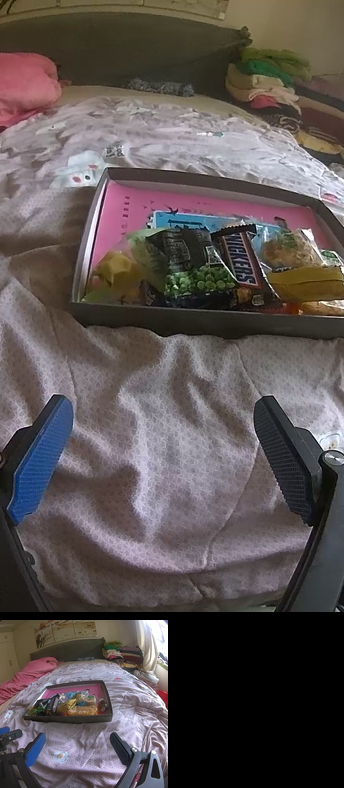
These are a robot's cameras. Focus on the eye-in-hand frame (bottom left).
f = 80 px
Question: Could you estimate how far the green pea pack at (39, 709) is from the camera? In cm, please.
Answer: Around 22 centimeters.

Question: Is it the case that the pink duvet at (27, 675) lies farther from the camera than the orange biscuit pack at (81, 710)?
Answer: Yes.

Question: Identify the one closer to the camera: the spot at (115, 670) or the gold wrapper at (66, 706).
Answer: The nearer one is the gold wrapper at (66, 706).

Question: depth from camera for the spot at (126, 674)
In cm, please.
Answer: I'd estimate 57 centimeters.

